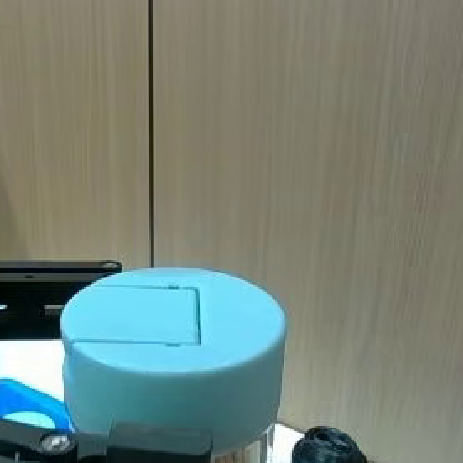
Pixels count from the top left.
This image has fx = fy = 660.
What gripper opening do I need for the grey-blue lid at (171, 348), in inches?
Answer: Roughly 1.6 in.
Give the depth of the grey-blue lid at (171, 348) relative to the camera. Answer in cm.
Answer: 12.2 cm, roughly.
